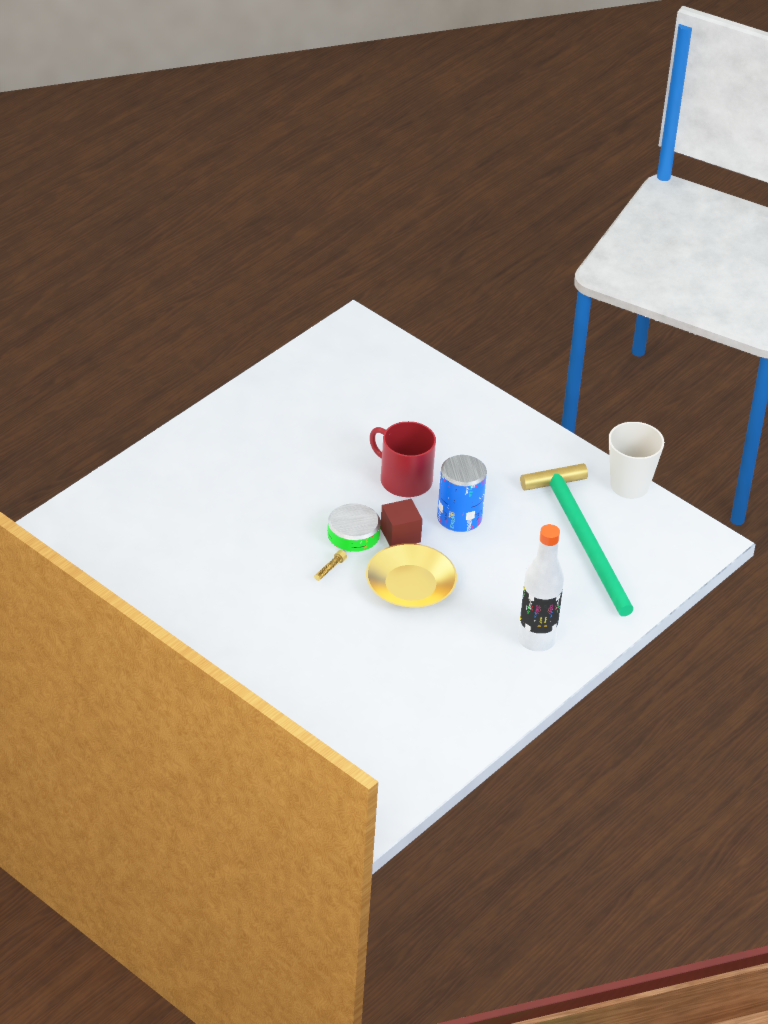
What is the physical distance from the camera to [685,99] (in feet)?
17.741

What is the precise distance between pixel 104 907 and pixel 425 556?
0.804 m

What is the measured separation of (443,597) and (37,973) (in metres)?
0.966

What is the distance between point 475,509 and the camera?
4442 millimetres

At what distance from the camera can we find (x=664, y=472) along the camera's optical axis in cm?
559.0

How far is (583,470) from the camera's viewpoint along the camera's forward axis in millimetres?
4560

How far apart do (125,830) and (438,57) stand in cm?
282.5

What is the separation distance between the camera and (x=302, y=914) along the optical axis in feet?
13.496

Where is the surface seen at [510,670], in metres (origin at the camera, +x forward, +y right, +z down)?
(4.253, 0.195, 0.245)

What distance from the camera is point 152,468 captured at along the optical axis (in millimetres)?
4548

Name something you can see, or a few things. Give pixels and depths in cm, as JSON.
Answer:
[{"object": "cup", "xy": [633, 458], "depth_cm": 447.1}, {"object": "bottle", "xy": [542, 594], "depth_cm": 419.9}]

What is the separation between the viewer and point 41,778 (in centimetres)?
448.5

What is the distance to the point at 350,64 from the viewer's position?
21.646 ft

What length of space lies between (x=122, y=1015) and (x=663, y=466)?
5.646ft

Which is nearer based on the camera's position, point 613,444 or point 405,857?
point 613,444

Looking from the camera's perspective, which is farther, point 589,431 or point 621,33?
point 621,33

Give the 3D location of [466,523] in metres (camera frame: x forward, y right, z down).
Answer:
(4.455, 0.133, 0.019)

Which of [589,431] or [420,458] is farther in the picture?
[589,431]
